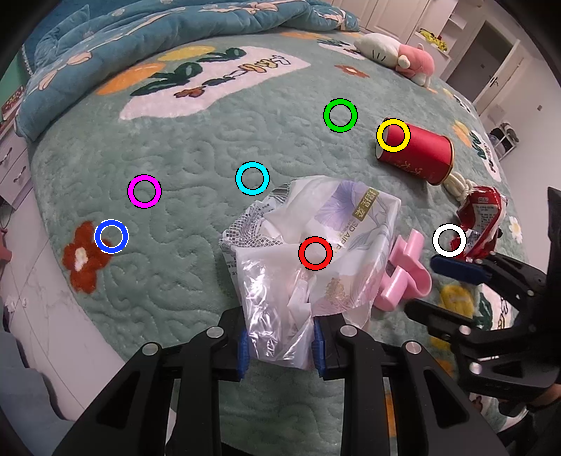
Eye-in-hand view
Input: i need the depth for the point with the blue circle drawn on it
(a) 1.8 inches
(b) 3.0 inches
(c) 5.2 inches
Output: c
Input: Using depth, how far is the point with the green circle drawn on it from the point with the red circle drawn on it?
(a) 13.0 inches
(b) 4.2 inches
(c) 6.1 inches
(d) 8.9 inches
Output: d
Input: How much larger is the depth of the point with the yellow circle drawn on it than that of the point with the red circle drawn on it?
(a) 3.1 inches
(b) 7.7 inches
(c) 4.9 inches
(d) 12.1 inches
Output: a
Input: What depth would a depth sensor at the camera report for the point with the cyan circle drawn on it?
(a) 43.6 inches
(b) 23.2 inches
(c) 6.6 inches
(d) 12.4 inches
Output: c
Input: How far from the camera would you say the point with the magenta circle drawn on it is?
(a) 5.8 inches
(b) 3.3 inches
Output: a
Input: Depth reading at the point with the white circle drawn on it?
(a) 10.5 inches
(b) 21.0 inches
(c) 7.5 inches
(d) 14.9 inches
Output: c
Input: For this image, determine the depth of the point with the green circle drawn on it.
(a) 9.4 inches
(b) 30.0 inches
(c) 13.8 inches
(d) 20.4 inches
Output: a
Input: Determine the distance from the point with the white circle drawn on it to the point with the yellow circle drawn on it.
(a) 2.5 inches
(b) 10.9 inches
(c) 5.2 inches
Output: c
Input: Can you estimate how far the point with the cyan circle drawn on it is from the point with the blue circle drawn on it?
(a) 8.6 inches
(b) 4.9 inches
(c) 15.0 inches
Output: b
